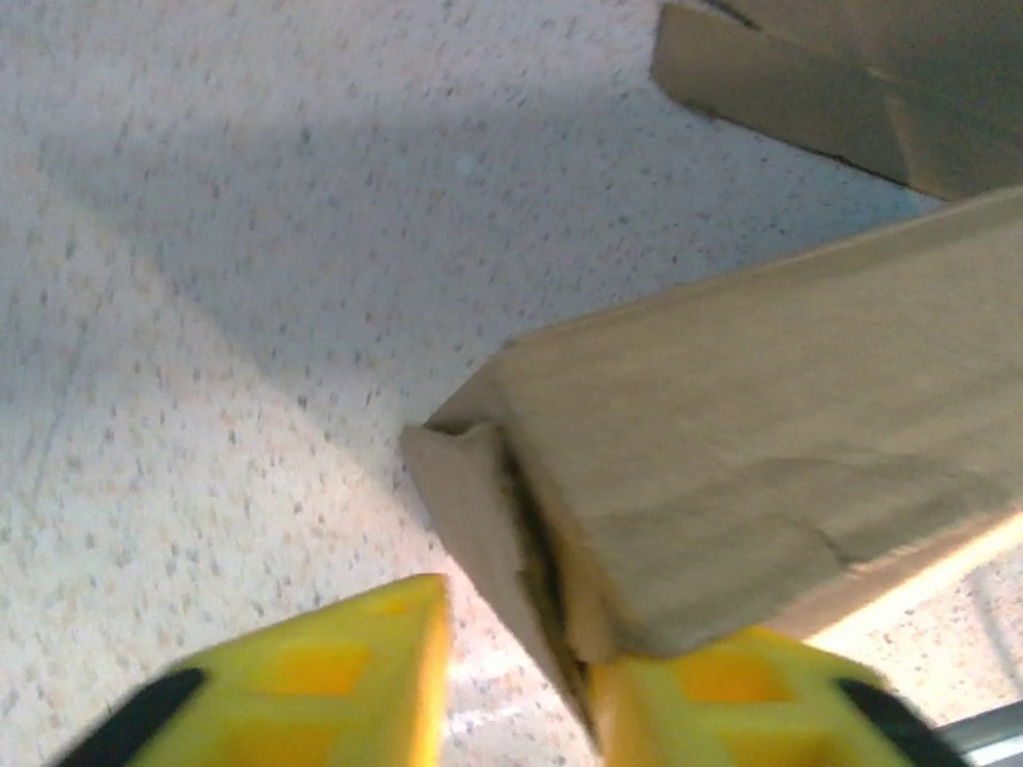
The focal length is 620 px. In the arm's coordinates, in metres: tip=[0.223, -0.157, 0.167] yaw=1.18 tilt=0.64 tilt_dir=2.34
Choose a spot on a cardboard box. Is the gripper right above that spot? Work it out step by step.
Cardboard box: at (903, 88)
Where the gripper would land: (519, 611)
Error right in the image ≈ 0.242 m
Error up in the image ≈ 0.208 m
Image right, in the arm's axes = (cos(yaw), sin(yaw)) = (cos(1.18), sin(1.18)) = (0.381, 0.925)
Image up, in the arm's axes = (-sin(yaw), cos(yaw)) = (-0.925, 0.381)
Move = error right × image right + error up × image up = 0.242 × (0.381, 0.925) + 0.208 × (-0.925, 0.381) = (-0.100, 0.303) m
Target = tip + move = (0.223, -0.157) + (-0.100, 0.303) = (0.123, 0.146) m
Length of the move = √((-0.100)² + 0.303²) = 0.319 m
Lined up (within 0.02 m)? 0.319 ≥ 0.02, so no
